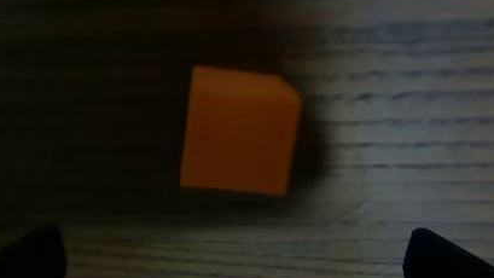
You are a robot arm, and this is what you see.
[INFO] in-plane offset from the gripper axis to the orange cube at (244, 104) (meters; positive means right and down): [0.003, -0.036]
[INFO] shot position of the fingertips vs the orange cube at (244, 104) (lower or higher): lower
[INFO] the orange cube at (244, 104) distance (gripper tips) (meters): 0.037
